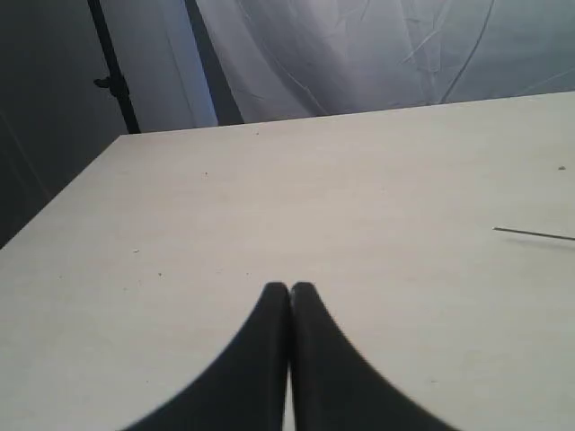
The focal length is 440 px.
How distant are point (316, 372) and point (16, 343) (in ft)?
1.29

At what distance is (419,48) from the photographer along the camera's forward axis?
76.8 cm

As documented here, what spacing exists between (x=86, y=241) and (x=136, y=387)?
22.5 centimetres

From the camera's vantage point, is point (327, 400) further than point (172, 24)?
No

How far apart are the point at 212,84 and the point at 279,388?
917mm

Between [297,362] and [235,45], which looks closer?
[297,362]

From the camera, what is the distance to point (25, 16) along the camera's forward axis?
0.79 meters

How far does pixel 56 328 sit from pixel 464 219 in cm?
37.8

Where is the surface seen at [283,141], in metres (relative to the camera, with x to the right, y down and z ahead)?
(-0.003, -0.078, 0.633)

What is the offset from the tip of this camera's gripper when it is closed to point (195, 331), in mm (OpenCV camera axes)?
(-74, 77, 236)

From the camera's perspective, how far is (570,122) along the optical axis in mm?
537

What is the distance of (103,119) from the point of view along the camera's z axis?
3.096 ft

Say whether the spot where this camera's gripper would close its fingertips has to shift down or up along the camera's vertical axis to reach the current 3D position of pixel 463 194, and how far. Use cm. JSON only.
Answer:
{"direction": "up", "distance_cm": 3.3}

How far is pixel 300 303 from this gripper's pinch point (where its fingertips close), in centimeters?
2.0

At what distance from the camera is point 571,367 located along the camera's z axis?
0.914ft

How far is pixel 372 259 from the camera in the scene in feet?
1.28

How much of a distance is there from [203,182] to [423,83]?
1.511 ft

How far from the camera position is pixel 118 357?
1.139 feet

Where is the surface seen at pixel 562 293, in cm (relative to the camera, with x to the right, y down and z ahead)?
(20.3, 7.2, 32.8)

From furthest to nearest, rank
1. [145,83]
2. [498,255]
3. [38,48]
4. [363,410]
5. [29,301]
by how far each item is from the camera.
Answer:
[145,83] > [38,48] > [29,301] > [498,255] > [363,410]

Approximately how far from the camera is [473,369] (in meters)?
0.29

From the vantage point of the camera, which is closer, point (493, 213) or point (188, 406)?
point (188, 406)

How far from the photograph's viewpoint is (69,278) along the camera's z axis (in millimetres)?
442

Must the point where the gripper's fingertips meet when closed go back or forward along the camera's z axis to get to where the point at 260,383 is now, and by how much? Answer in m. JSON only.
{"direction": "back", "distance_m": 0.049}

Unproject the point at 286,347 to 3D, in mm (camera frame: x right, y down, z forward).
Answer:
(0, 30, 88)

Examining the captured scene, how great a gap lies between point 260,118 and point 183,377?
67.1 centimetres

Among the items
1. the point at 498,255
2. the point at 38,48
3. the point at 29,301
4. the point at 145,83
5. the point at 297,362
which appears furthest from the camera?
the point at 145,83
